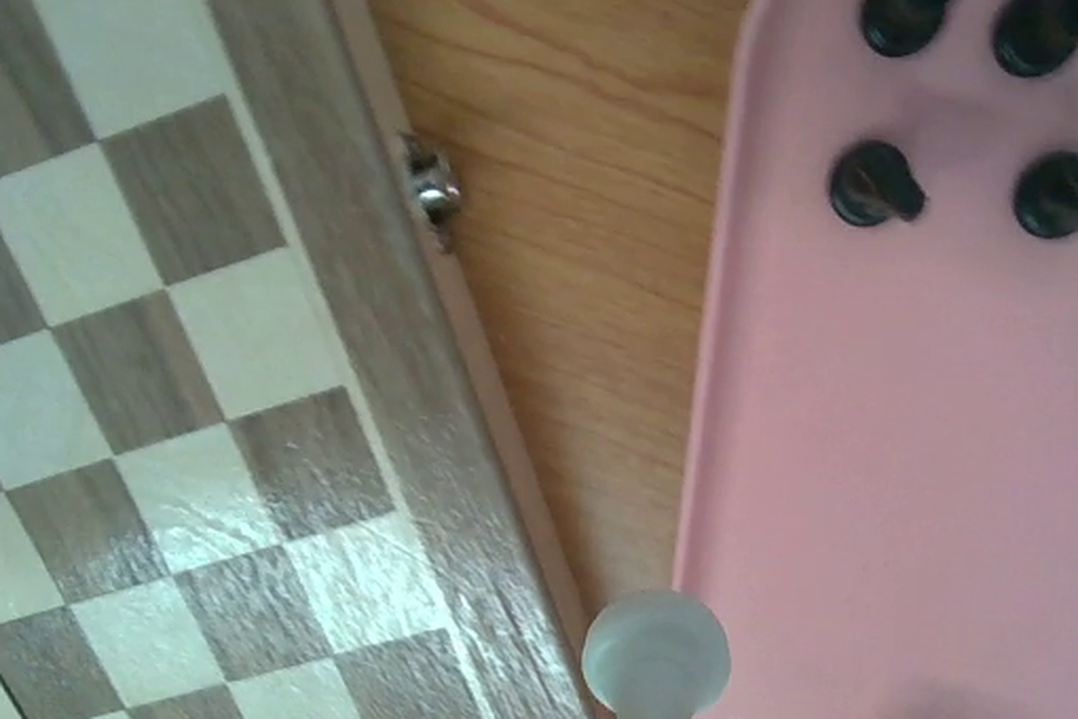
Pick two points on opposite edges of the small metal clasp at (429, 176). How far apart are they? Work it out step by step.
Real size: about 2.1 cm
Edge pixels: (410, 133), (449, 219)
Size in pixels = sqrt((449 - 410)^2 + (219 - 133)^2) = 94 px
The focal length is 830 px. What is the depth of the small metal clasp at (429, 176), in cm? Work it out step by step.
Distance from the camera = focal length * real size / size in pixels = 830 * 2.1 / 94 = 18.5 cm
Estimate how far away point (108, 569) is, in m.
0.197
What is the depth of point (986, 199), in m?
0.179
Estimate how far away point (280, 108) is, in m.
0.163
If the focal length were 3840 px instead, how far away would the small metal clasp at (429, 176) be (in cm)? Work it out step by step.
Distance from the camera = focal length * real size / size in pixels = 3840 * 2.1 / 94 = 85.8 cm
